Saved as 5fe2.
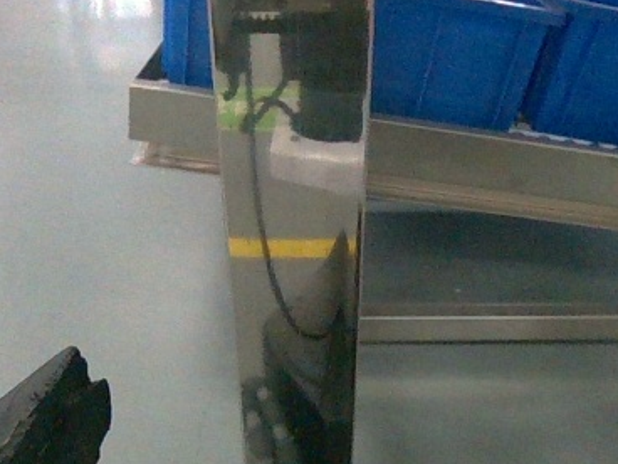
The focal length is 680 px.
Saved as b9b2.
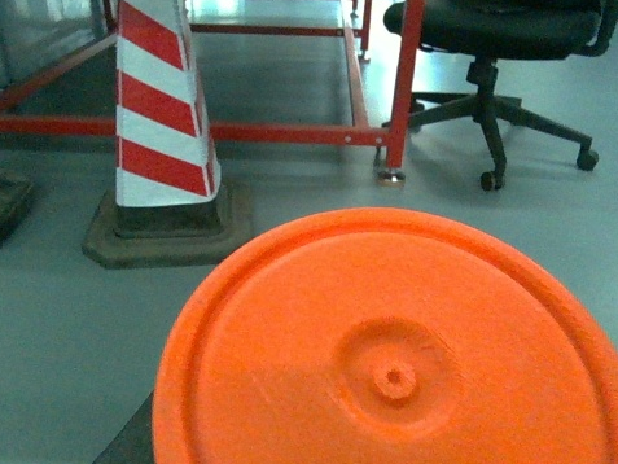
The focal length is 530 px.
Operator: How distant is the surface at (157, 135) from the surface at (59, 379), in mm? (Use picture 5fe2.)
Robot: The distance is about 751 mm.
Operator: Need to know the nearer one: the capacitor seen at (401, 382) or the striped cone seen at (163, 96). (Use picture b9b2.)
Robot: The capacitor is closest.
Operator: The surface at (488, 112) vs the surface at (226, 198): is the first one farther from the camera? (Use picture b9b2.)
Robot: Yes.
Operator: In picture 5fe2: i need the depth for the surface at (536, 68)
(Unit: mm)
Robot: Close to 864 mm.
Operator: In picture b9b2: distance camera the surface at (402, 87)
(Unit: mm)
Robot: The camera is 1311 mm from the surface at (402, 87).
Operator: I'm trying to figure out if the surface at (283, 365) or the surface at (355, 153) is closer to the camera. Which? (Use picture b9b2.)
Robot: I'd say the surface at (283, 365).
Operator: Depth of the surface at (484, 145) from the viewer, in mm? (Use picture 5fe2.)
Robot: The depth is 820 mm.
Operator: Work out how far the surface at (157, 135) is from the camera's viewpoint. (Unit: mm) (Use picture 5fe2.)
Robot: 812 mm, roughly.
